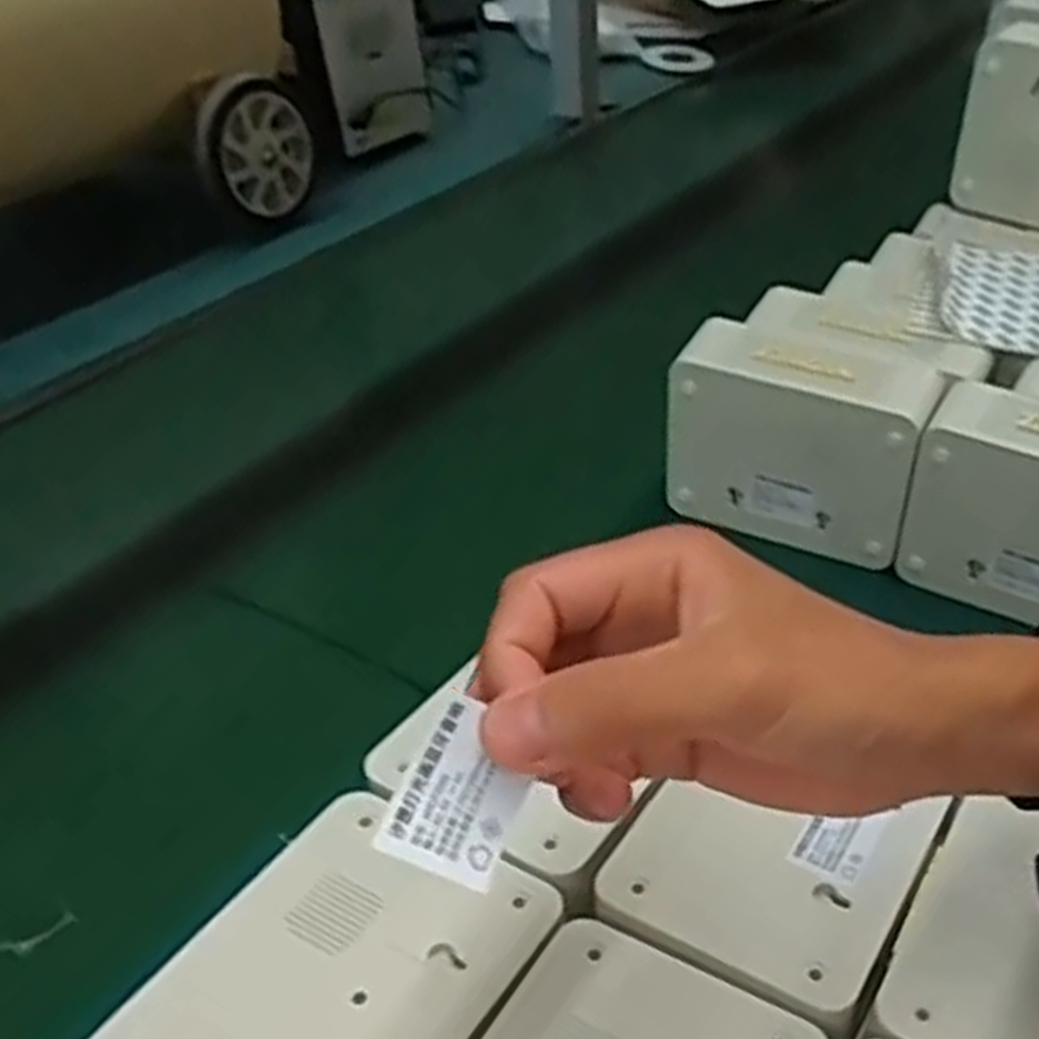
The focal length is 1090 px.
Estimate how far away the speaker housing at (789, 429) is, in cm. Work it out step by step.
Opposite edges: (667, 400), (913, 468)
True size: about 14.5 cm
Size in pixels = sqrt((913 - 667)^2 + (468 - 400)^2) = 255 px
Distance from the camera = focal length * true size / size in pixels = 1090 * 14.5 / 255 = 62.0 cm
